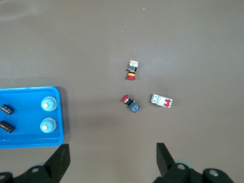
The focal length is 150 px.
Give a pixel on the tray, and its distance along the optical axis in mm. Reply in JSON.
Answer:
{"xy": [30, 142], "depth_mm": 658}

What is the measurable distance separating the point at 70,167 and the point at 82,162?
0.203ft

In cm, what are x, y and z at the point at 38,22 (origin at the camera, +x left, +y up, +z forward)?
(36.0, 29.4, 62.2)

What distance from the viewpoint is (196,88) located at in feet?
2.077

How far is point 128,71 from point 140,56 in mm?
83

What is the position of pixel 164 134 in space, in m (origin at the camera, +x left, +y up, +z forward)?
(-0.188, -0.191, 0.657)

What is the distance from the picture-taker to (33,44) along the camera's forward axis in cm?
63.2

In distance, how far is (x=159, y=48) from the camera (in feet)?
2.036

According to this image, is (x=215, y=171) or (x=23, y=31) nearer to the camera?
(x=215, y=171)

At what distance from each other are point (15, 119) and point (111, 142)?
0.450m

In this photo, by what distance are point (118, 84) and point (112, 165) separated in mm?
375

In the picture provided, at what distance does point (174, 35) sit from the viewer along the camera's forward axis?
0.613 meters

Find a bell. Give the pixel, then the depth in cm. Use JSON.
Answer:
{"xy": [48, 103], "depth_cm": 61.4}

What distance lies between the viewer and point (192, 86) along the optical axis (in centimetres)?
63.3

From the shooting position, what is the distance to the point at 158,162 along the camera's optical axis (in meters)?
0.144

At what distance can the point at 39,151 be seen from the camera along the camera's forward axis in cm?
68.2

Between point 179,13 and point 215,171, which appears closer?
point 215,171

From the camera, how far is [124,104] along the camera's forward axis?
25.51 inches
